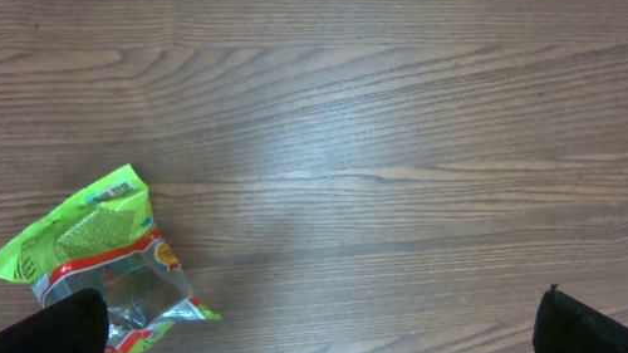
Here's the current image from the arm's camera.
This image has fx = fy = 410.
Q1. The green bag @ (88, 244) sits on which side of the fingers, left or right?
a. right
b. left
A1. b

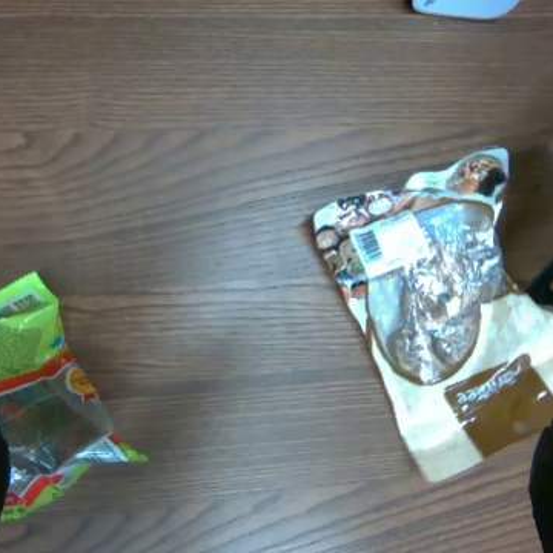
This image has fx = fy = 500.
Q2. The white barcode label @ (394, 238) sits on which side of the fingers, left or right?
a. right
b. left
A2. a

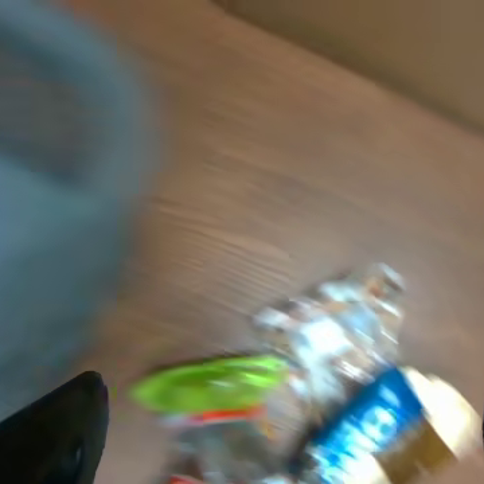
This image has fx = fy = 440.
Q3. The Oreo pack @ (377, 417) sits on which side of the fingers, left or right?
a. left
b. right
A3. b

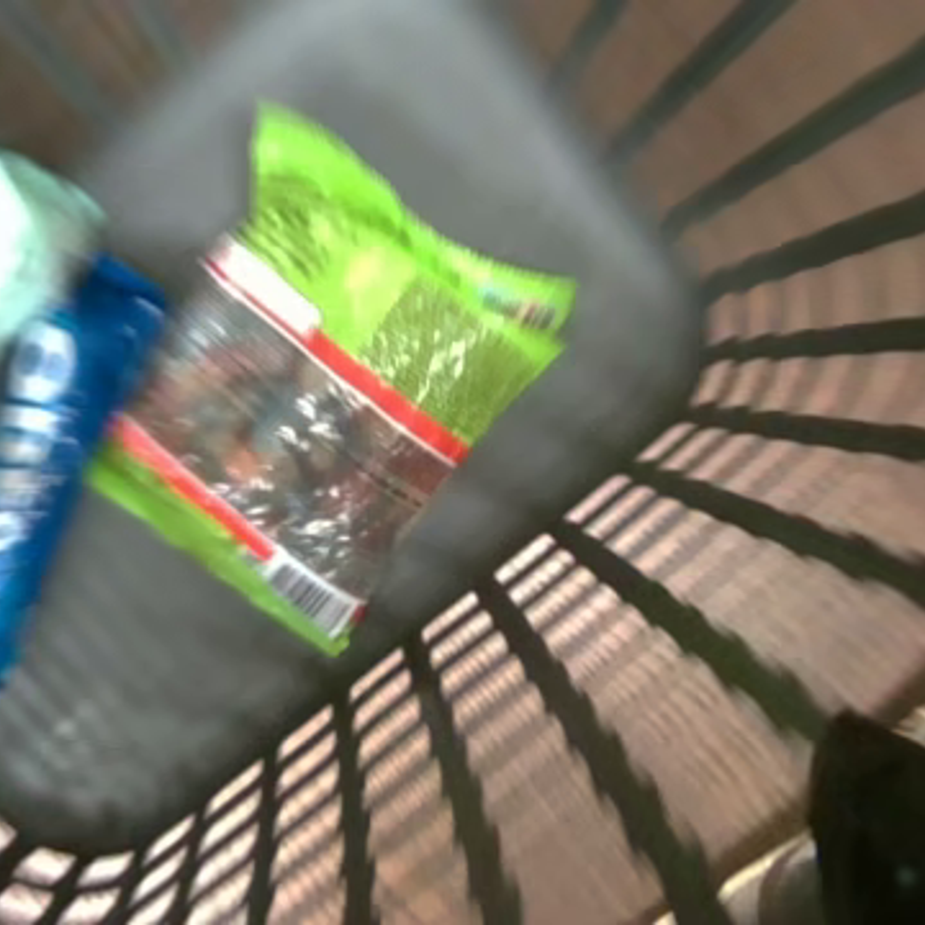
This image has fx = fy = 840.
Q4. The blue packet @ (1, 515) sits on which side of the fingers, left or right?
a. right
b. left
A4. b

